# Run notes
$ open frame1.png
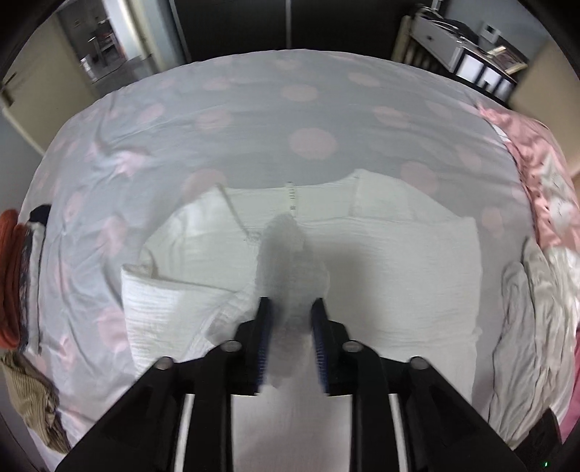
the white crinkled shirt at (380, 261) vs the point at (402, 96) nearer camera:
the white crinkled shirt at (380, 261)
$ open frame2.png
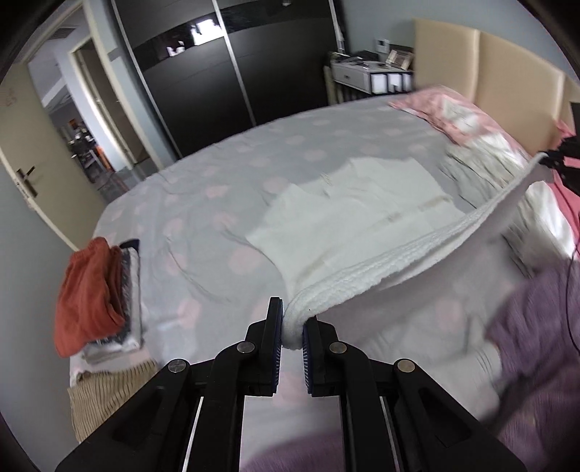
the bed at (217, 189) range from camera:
68 centimeters
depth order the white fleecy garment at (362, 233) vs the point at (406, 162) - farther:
the point at (406, 162)
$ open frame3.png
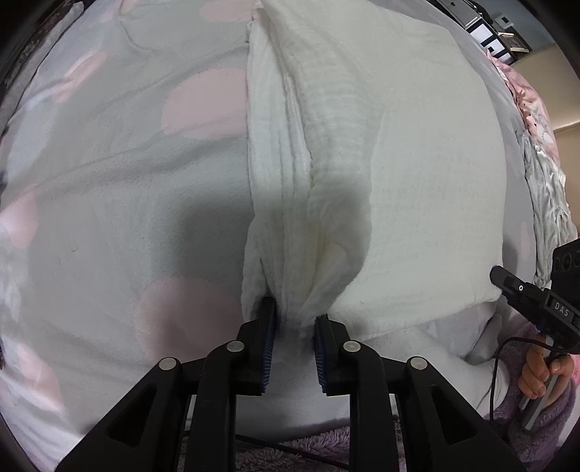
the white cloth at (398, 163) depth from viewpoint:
14 centimeters
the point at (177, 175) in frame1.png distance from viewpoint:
30 centimeters
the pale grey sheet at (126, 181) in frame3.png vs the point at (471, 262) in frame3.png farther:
the point at (471, 262) in frame3.png
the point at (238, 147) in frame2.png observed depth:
84 centimeters
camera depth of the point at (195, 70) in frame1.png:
42 centimeters
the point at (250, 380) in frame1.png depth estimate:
7 centimeters
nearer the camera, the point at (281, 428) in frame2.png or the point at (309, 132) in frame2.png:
the point at (281, 428) in frame2.png
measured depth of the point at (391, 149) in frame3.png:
14 centimeters
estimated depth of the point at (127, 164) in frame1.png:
31 centimeters
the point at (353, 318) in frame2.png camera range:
36 centimeters
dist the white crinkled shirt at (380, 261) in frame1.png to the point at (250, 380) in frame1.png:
22 centimeters
